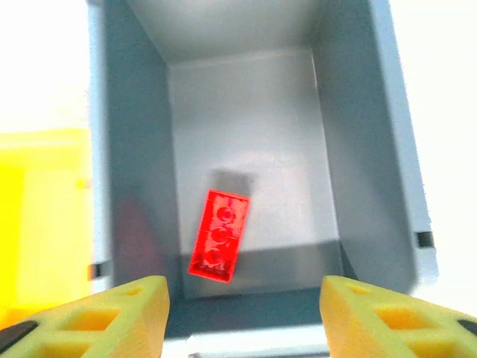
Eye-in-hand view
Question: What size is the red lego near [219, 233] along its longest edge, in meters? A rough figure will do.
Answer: 0.06 m

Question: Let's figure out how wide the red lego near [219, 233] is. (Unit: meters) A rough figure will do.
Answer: 0.03 m

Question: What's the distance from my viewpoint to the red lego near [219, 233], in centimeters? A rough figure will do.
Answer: 22 cm

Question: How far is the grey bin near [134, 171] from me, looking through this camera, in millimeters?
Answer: 166 mm

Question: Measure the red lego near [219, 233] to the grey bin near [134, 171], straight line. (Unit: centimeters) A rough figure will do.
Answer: 8 cm

